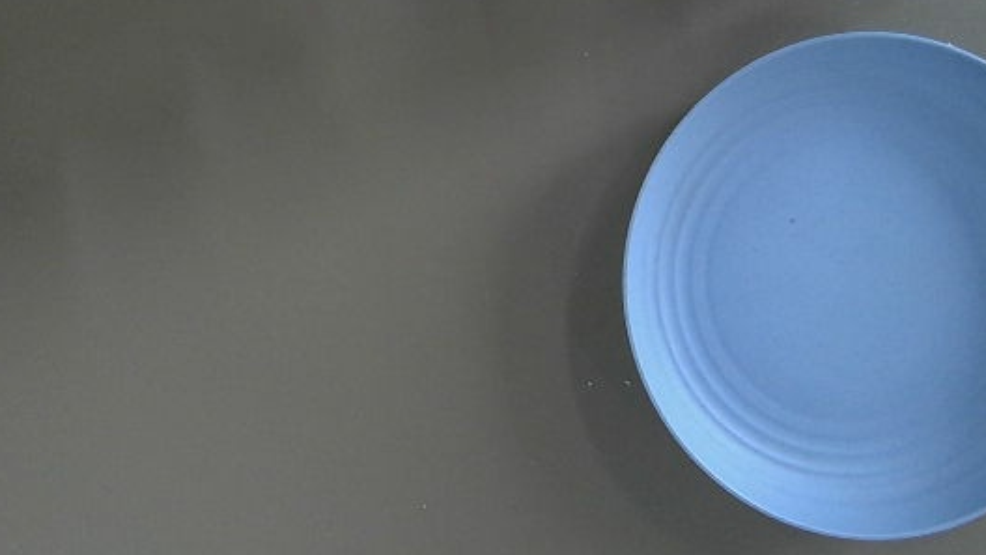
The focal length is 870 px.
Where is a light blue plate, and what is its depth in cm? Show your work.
Pixel: (839, 249)
Opposite edges: (838, 36), (838, 535)
Apparent size = 535 - 36 = 499 px
Actual size ≈ 22.5 cm
Depth = focal length · actual size / apparent size = 870 · 22.5 / 499 = 39.2 cm
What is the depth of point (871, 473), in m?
0.40
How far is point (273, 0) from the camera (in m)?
0.41
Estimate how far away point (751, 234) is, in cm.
41.0
